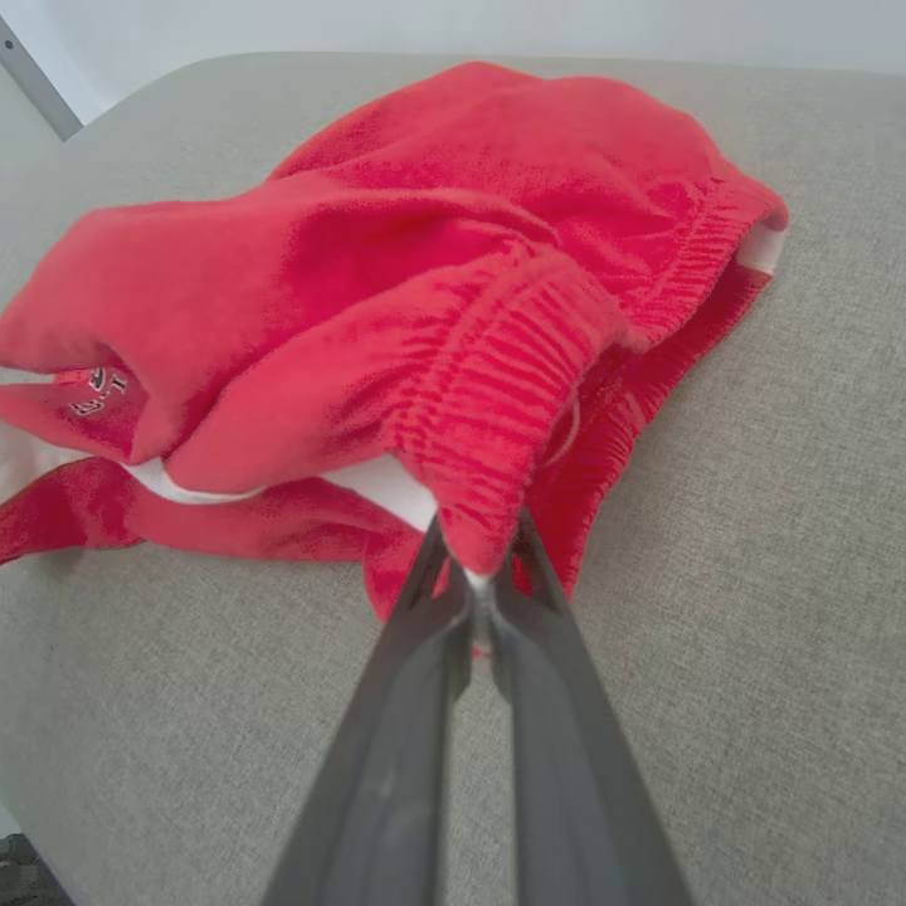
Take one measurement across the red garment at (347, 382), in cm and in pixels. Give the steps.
Physical size ~ 15.3 cm
Edge pixels: (325, 559), (384, 98)
Size in the image = sqrt((384 - 325)**2 + (559 - 98)**2) = 465 px
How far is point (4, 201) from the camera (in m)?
0.41
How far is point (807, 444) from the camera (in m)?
0.18
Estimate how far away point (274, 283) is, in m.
0.15
